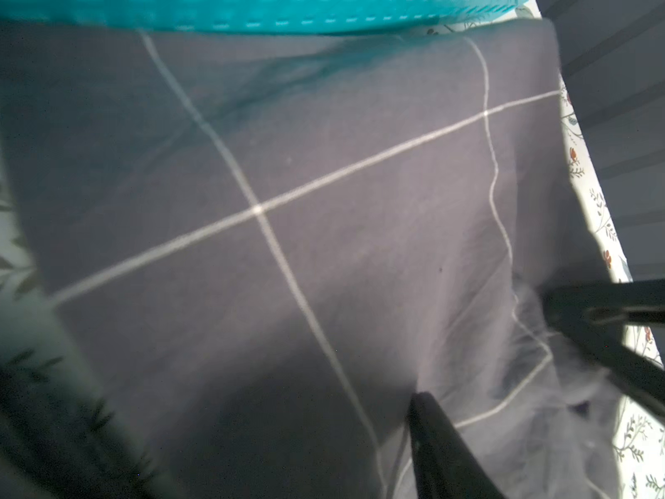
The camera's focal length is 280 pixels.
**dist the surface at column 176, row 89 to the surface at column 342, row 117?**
4.5 cm.

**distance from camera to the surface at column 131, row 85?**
7.7 cm.

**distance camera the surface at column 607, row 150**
26.9 cm.

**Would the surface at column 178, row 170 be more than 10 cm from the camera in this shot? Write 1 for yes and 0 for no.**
0

